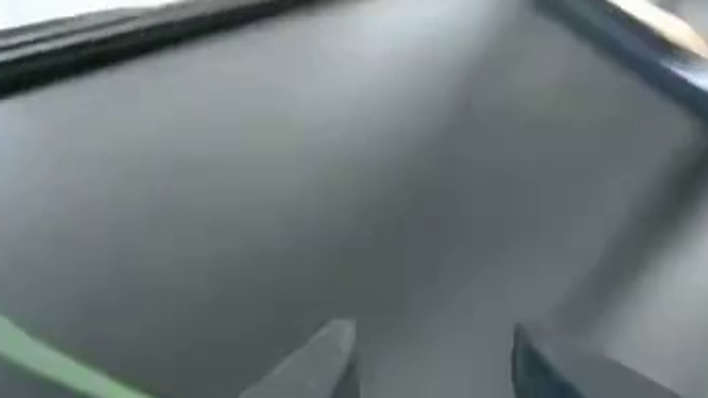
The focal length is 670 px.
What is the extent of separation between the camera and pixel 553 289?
0.46 m

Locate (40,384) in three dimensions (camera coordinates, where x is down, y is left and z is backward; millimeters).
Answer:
(89, 151, -323)

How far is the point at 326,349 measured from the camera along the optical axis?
0.09 metres

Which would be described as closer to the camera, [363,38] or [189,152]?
[189,152]

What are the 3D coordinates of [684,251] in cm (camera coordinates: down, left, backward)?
(4.3, -27.1, -53.7)

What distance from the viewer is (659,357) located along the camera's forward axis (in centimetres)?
44.8

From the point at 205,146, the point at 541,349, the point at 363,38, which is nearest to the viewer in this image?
the point at 541,349

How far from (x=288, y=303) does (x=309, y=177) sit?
110mm

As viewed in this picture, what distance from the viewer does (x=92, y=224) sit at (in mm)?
394

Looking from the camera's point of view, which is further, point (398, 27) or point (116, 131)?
point (398, 27)

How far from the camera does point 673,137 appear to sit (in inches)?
25.86

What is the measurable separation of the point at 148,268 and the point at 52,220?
62mm

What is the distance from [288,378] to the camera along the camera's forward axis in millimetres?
81

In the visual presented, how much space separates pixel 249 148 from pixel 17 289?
17.9cm

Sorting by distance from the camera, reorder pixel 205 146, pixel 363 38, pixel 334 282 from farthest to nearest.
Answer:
1. pixel 363 38
2. pixel 205 146
3. pixel 334 282

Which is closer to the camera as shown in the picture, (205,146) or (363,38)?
(205,146)

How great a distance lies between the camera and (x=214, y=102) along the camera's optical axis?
1.634ft

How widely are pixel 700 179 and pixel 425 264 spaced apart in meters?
0.34

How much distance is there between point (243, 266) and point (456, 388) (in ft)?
0.48

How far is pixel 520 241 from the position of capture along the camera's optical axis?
0.49m

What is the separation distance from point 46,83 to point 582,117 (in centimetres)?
45.8

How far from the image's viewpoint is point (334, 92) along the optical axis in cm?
54.8

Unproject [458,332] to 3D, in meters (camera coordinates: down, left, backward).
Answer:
(0.083, -0.065, -0.413)
